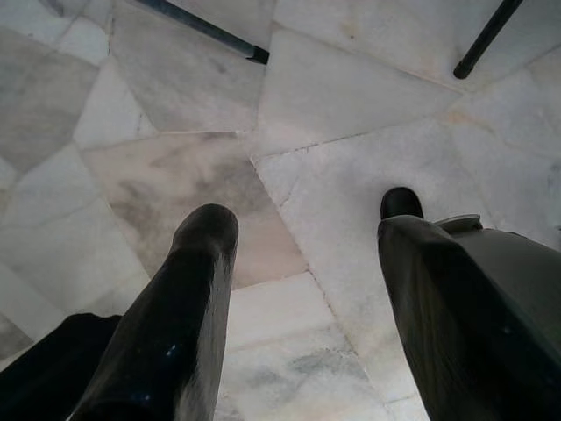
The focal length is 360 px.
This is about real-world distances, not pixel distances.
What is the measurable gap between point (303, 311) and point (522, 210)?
0.42 m

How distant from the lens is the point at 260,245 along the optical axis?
68.5cm

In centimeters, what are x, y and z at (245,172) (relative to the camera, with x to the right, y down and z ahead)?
(-7.2, -7.4, 67.4)

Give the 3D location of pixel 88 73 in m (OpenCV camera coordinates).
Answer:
(-0.400, -0.284, 0.724)

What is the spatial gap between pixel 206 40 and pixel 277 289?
0.49 metres

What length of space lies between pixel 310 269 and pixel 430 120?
0.34m

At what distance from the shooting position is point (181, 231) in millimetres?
84

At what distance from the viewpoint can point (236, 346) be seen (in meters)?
0.73

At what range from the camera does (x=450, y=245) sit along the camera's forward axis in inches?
2.98

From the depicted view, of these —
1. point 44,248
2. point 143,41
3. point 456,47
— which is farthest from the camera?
point 44,248

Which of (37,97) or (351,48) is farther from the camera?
(37,97)

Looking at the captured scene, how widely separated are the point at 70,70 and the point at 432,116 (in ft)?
2.37

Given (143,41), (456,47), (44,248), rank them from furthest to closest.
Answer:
(44,248)
(143,41)
(456,47)

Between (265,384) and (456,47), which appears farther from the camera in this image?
(265,384)

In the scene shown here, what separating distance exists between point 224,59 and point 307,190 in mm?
287

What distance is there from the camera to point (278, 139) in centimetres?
65.5

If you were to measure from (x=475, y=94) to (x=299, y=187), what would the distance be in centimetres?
33.5

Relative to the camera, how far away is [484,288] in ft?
0.21

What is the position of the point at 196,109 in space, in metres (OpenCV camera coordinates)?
(-0.167, -0.196, 0.679)

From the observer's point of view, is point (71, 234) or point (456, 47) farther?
point (71, 234)

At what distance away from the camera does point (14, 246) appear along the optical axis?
847 millimetres

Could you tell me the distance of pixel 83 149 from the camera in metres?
0.75

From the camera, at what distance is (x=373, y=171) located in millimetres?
631
